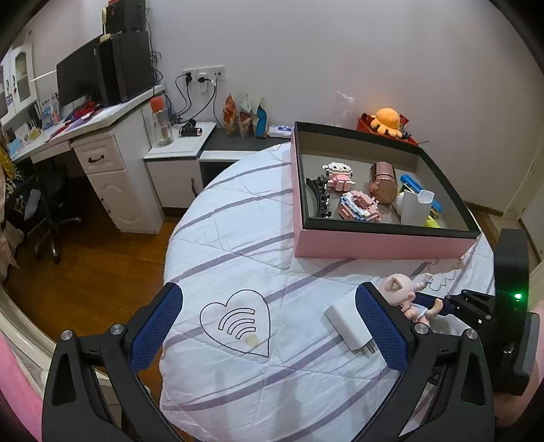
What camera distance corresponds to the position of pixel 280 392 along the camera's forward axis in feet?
0.438

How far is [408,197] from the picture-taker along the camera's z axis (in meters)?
0.230

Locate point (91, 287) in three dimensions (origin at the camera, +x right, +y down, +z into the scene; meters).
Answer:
(-1.011, 0.367, 0.850)

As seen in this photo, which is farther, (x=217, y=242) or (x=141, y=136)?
(x=141, y=136)

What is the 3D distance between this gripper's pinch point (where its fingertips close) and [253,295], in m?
0.073

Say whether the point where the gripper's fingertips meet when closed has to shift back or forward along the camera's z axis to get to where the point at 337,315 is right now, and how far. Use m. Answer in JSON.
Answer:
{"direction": "forward", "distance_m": 0.038}

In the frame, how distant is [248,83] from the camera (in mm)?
955

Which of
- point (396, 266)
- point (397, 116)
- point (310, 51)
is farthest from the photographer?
point (397, 116)

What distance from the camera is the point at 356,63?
80.1 cm

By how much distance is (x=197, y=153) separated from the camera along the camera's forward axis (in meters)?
0.906

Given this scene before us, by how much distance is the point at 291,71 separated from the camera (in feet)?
2.928

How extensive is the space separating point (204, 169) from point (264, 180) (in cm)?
75.2

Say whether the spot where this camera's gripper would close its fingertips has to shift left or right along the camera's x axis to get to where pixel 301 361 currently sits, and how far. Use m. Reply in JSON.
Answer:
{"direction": "right", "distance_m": 0.030}

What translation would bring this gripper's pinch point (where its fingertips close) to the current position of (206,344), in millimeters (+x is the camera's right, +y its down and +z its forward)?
(-53, 73, 28)

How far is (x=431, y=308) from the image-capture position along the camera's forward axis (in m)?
0.159

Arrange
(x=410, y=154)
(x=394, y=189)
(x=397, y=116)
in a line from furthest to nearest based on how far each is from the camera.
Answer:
1. (x=397, y=116)
2. (x=410, y=154)
3. (x=394, y=189)

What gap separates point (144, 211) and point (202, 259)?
0.963 m

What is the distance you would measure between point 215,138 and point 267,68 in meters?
0.486

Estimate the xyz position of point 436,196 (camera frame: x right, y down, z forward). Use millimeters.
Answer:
(319, -52, 297)

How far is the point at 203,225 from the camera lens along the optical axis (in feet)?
0.817

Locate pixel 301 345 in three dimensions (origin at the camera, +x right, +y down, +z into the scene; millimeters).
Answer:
(31, 109, 163)

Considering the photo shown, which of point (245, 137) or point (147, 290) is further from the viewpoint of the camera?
point (245, 137)

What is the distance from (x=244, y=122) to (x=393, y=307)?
3.650ft

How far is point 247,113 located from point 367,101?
2.277 ft

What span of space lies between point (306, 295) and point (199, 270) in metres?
0.112

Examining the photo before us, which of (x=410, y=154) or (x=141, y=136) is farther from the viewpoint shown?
(x=141, y=136)

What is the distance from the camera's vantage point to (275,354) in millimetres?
157
